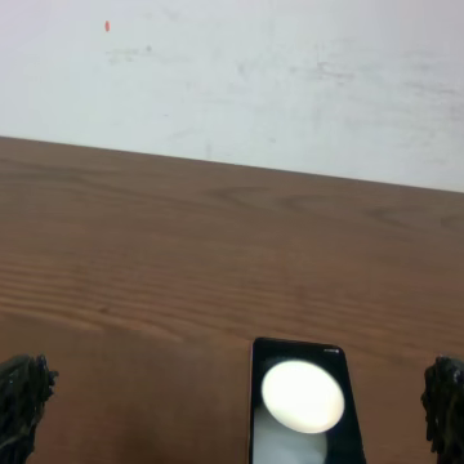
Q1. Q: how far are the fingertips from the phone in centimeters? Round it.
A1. About 19 cm

